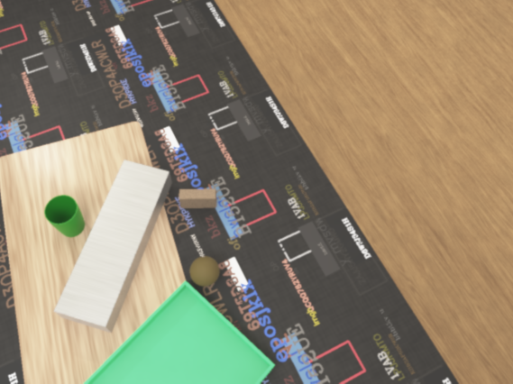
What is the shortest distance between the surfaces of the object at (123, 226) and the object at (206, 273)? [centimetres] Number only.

7.9

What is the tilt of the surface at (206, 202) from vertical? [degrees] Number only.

2

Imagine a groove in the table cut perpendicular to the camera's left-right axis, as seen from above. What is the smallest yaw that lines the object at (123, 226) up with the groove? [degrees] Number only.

11

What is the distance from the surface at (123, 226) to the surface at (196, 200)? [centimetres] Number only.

11.6

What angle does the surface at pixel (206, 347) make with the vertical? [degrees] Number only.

90

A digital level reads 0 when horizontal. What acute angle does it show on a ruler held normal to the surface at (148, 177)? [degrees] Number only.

90

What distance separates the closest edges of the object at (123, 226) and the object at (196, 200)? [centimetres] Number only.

2.4

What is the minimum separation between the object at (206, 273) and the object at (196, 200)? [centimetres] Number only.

8.9

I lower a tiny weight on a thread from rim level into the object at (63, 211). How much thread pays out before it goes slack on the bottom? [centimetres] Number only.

6.0

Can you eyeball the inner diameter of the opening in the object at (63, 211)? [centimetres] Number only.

4.5

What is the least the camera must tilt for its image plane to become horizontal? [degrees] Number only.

26

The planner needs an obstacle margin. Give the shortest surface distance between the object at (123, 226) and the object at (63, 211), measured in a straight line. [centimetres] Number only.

2.3

